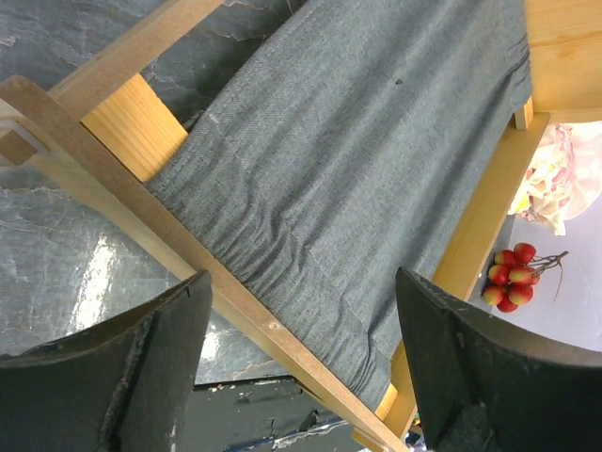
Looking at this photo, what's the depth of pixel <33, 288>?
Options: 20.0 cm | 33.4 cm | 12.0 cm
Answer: 20.0 cm
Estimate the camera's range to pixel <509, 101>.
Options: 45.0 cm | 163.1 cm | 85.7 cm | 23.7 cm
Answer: 45.0 cm
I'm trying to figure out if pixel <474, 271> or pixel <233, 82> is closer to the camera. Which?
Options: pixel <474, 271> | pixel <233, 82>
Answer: pixel <233, 82>
